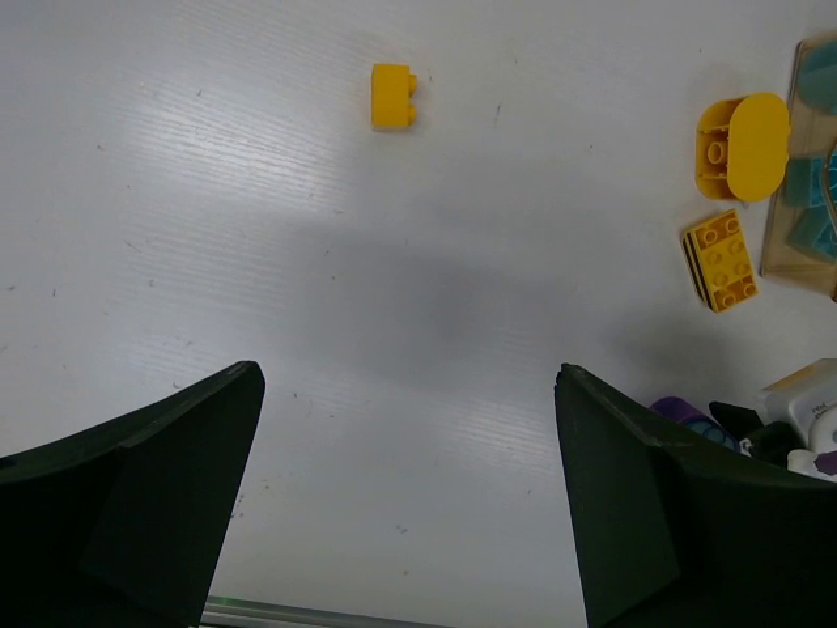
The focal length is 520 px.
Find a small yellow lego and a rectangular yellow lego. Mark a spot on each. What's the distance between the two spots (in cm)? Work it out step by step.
Small yellow lego: pixel (392, 97), depth ≈ 27.4 cm
Rectangular yellow lego: pixel (721, 259), depth ≈ 33.3 cm
Gap in the image plane ≈ 22.6 cm
Depth gap = 33.3 - 27.4 = 5.9 cm
Distance = √(gap in the image plane² + depth gap²) = √(22.6² + 5.9²) = 23.4 cm
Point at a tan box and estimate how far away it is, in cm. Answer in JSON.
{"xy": [814, 183], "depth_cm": 32.7}
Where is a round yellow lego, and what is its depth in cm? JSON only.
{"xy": [742, 128], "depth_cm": 30.2}
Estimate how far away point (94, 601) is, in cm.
8.1
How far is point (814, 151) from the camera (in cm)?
33.0
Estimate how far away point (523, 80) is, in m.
0.308
